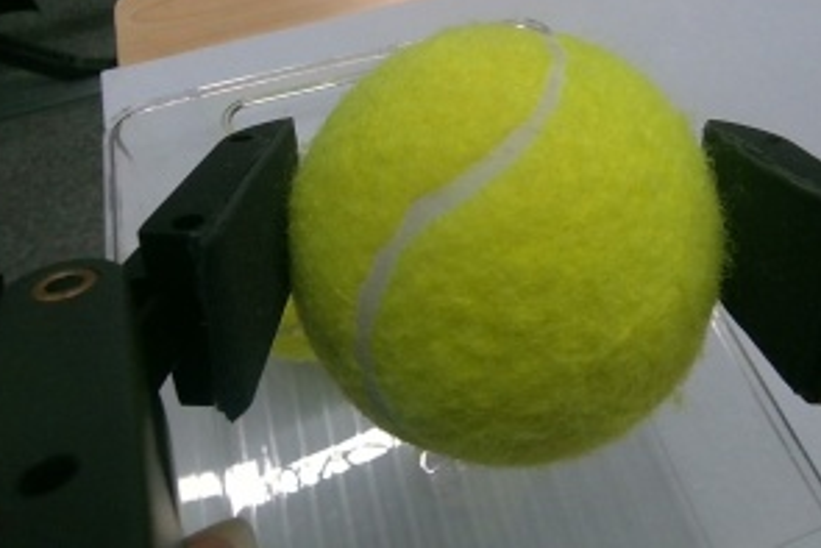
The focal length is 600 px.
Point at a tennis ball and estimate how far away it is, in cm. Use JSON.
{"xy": [505, 218], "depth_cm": 7.6}
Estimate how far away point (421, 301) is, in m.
0.08
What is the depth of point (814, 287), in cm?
8.2
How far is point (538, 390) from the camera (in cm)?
7.9
